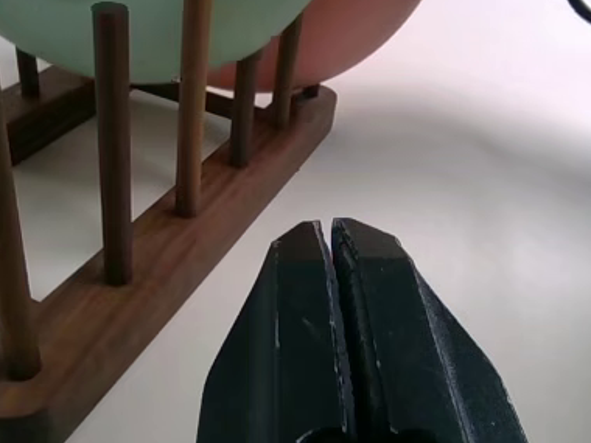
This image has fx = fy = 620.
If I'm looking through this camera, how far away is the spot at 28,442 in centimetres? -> Close to 14.0 centimeters.
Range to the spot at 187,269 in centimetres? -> Depth: 18.5 centimeters.
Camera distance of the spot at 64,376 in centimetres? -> Its depth is about 14.2 centimeters.
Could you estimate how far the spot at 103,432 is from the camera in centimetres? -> Depth: 15.8 centimeters.
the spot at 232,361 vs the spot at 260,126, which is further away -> The spot at 260,126 is the more distant one.
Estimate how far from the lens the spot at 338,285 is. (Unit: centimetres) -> Estimated at 8.0 centimeters.
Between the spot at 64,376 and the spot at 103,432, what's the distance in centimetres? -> I'd say 2.5 centimeters.
